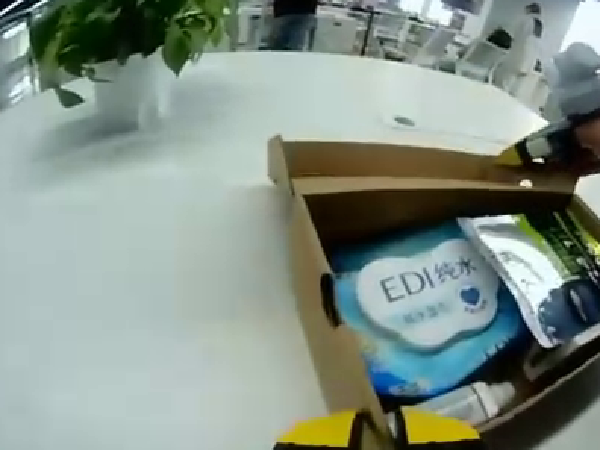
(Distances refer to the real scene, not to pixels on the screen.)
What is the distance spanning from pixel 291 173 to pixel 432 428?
11.55 inches

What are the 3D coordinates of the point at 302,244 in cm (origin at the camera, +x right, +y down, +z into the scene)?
(0.1, 1.1, 18.5)

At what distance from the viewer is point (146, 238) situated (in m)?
0.29

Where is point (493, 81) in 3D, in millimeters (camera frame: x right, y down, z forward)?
(1981, -1690, 2808)

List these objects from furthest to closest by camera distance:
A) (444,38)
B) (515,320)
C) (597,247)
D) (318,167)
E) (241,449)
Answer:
1. (444,38)
2. (318,167)
3. (597,247)
4. (515,320)
5. (241,449)

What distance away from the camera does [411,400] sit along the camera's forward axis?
160mm

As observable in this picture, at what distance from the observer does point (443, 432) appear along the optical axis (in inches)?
2.89

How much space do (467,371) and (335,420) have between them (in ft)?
0.40

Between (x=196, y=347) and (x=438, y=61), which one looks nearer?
(x=196, y=347)

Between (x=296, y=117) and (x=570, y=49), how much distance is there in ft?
1.33

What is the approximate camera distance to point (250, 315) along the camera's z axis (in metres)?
0.23

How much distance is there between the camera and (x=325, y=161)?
0.35 m

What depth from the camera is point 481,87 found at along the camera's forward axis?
0.97m

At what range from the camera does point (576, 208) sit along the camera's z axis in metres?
0.24

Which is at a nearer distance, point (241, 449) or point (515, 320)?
point (241, 449)

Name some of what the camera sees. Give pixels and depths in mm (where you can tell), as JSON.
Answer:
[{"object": "shoe box", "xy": [321, 317], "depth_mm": 154}, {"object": "dark green packet", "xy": [561, 271], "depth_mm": 182}, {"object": "white table", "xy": [97, 302]}, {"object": "small bottle", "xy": [473, 399], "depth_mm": 151}]

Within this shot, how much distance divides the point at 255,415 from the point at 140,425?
0.08 meters

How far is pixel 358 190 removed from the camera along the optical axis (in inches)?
7.89
